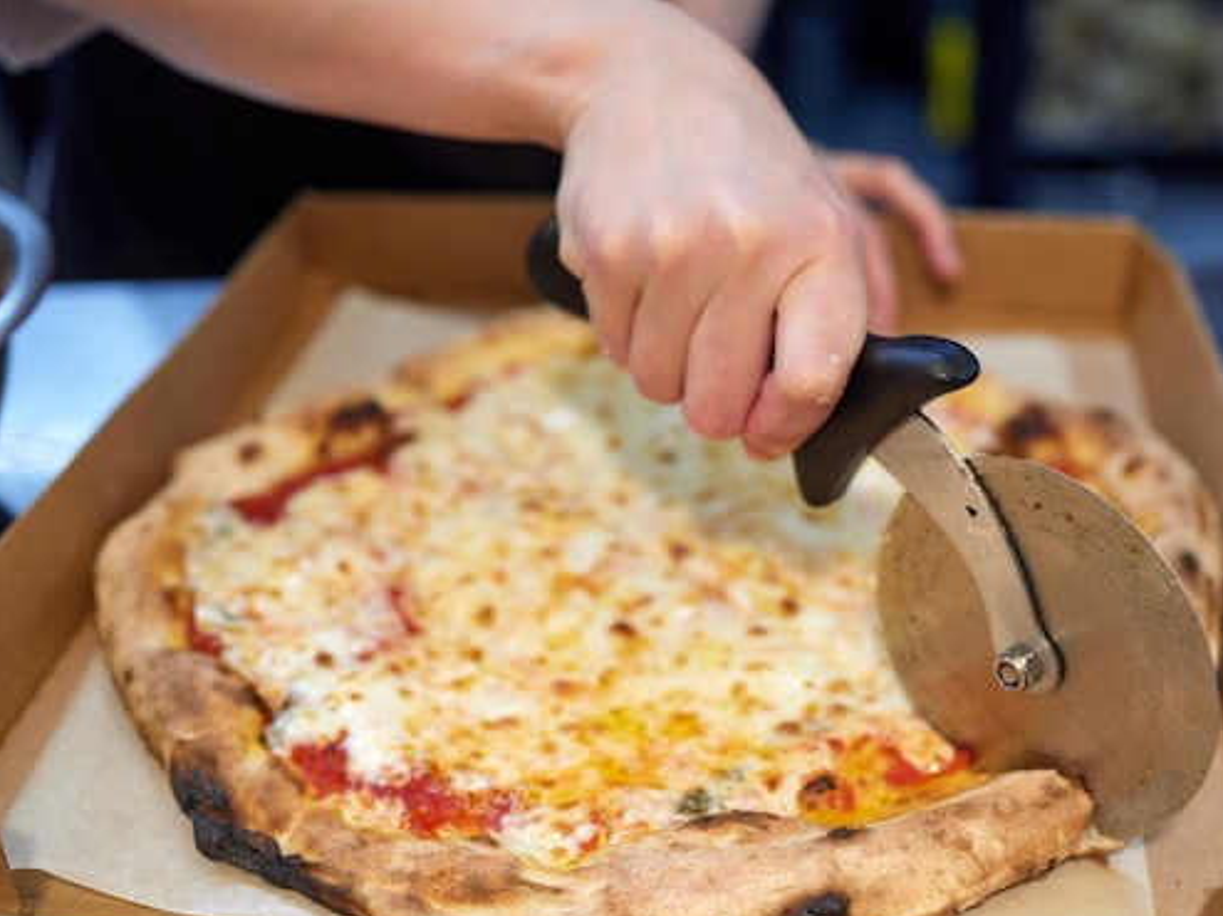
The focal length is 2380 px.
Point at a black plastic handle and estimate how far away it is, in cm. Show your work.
Position in the image: (860, 402)
Opposite edges: (528, 273), (914, 412)
Apparent span = √((914 − 528)² + (412 − 273)²) = 410 px
Physical span ≈ 10.7 cm
Distance from the camera = focal length × physical span / apparent span = 2380 × 10.7 / 410 = 62.1 cm
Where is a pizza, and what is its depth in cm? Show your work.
Position in the image: (573, 664)
Opposite edges: (97, 605), (1206, 605)
Apparent span = 1206 − 97 = 1109 px
Physical span ≈ 31.5 cm
Distance from the camera = focal length × physical span / apparent span = 2380 × 31.5 / 1109 = 67.6 cm
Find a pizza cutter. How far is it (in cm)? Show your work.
Position in the image: (1008, 592)
Opposite edges: (553, 221), (1197, 786)
Apparent span = √((1197 − 553)² + (786 − 221)²) = 857 px
Physical span ≈ 22.0 cm
Distance from the camera = focal length × physical span / apparent span = 2380 × 22.0 / 857 = 61.1 cm
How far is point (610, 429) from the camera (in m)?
0.807
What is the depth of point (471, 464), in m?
0.783
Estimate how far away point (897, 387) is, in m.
0.613
